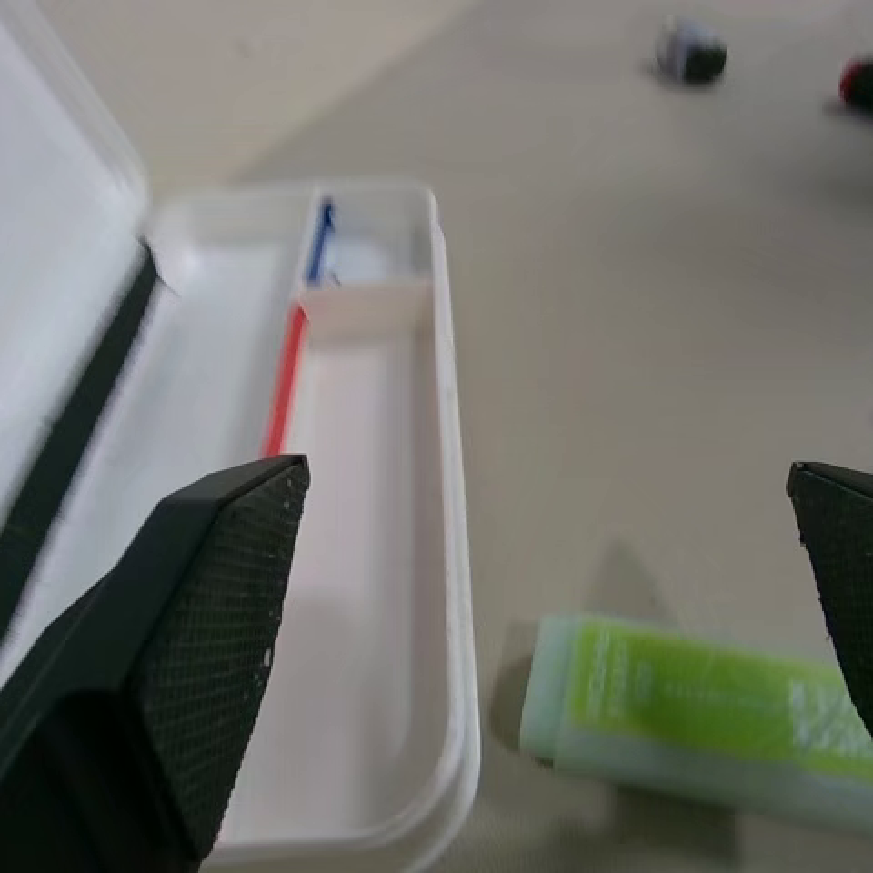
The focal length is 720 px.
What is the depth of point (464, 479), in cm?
15.7
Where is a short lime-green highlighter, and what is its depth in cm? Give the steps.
Location: (721, 726)
Edge pixels: (714, 803), (747, 652)
Apparent size = √((747 - 714)² + (803 - 652)²) = 155 px
Physical size ≈ 2.6 cm
Depth = focal length · physical size / apparent size = 720 · 2.6 / 155 = 12.1 cm
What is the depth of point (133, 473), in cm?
15.5
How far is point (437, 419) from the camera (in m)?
0.163
